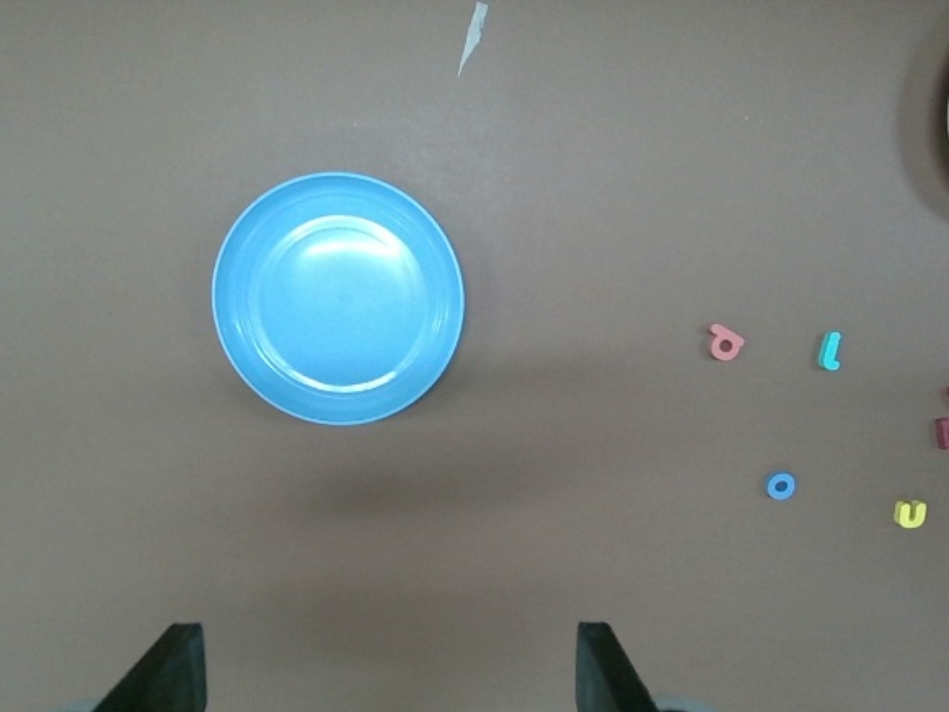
[request] What three-part shift, in the hand's frame, reaches the blue plate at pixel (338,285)?
A: 6.7 centimetres to the right, 12.2 centimetres down and 36.2 centimetres forward
B: 6.7 centimetres to the left, 12.2 centimetres down and 36.2 centimetres forward
C: 6.7 centimetres to the right, 12.2 centimetres up and 36.2 centimetres forward
D: 6.7 centimetres to the left, 12.2 centimetres up and 36.2 centimetres forward
[reply] D
